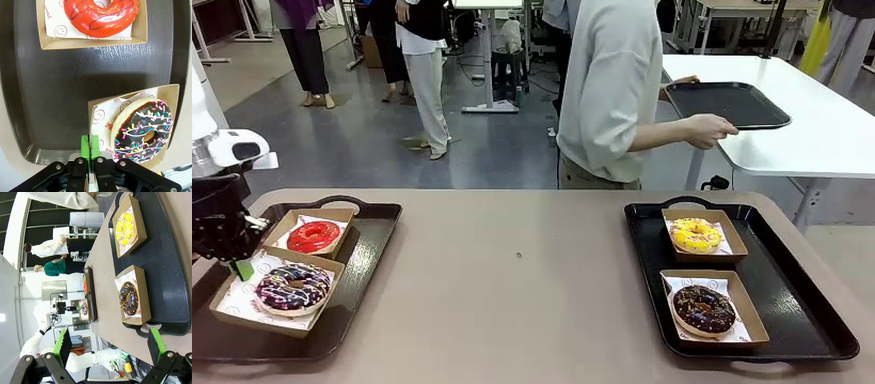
What's the camera's distance to the boxed chocolate donut at column 129, row 297?
Options: 36 centimeters | 18 centimeters
36 centimeters
Distance of the spot at pixel column 45, row 204 relative to the boxed yellow donut at column 125, row 228?
Options: 526 centimeters | 1144 centimeters
526 centimeters
Now determine: the boxed yellow donut at column 125, row 228 or the spot at pixel column 45, row 204, which is farther from the camera?
Options: the spot at pixel column 45, row 204 | the boxed yellow donut at column 125, row 228
the spot at pixel column 45, row 204
Please report the distance between the lens and the spot at pixel column 186, row 313.
Options: 6 centimeters | 22 centimeters | 40 centimeters | 12 centimeters
22 centimeters
